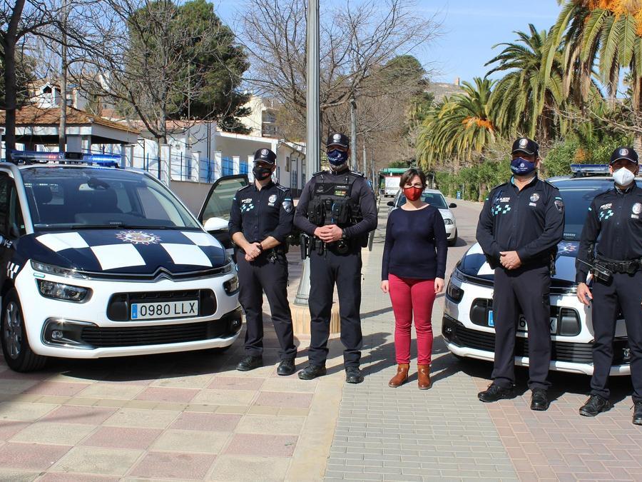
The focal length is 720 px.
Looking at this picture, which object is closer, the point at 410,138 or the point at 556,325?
the point at 556,325

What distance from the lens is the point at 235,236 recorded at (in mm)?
6263

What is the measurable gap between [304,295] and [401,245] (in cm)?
246

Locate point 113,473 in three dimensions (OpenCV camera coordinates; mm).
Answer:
(-1138, 1280, 4043)

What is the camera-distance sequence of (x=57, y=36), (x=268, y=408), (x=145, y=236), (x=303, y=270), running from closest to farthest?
(x=268, y=408) < (x=145, y=236) < (x=303, y=270) < (x=57, y=36)

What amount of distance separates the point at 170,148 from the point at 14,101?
12160 millimetres

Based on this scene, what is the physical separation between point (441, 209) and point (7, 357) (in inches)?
566

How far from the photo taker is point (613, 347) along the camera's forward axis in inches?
212

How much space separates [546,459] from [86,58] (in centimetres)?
1163

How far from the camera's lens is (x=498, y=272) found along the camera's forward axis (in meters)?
5.47

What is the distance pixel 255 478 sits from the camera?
400 centimetres

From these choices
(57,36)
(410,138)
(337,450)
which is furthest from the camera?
(410,138)

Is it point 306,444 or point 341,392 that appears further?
point 341,392

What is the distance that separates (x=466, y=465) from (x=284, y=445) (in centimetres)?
113

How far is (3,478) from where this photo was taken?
3.95m

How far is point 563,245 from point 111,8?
31.8 feet

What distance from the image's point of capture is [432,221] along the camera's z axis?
18.7 ft

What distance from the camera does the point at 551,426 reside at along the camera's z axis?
4.96m

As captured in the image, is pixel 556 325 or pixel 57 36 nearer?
pixel 556 325

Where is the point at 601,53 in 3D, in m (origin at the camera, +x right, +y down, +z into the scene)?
(8.27, -5.53, 20.88)

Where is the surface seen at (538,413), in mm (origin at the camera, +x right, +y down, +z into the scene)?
(1606, 1273, 5250)

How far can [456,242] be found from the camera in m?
20.5

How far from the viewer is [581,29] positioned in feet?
74.5
